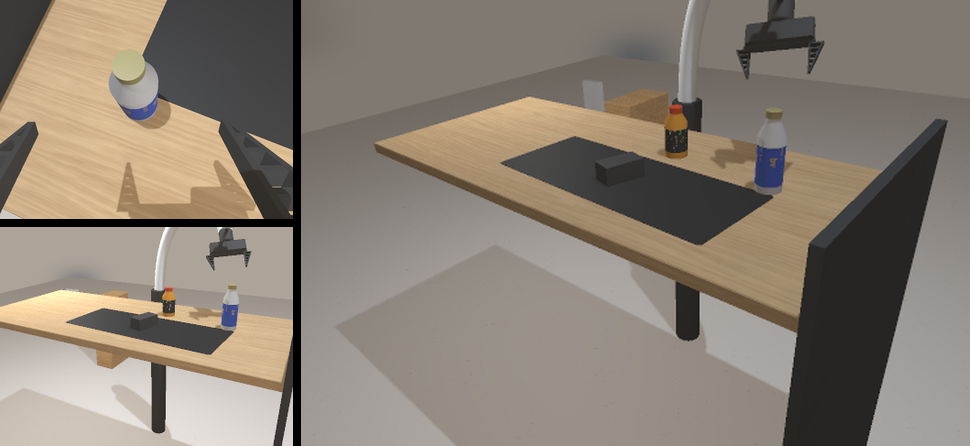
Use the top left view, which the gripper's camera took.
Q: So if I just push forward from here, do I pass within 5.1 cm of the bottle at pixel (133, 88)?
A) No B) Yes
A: B
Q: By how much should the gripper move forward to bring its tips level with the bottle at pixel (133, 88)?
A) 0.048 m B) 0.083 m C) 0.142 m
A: B
